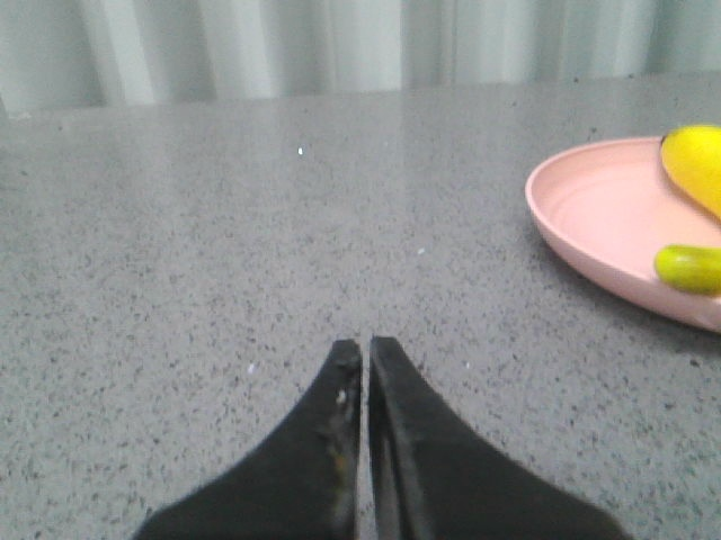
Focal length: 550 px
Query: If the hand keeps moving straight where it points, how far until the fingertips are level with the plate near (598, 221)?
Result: 8 inches
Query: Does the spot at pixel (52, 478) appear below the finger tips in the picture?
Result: yes
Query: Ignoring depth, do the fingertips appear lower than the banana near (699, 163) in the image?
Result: yes
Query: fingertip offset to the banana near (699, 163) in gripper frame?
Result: right by 8 inches, up by 0 inches and forward by 9 inches
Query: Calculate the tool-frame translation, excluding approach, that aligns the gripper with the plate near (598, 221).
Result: right by 6 inches and down by 1 inch
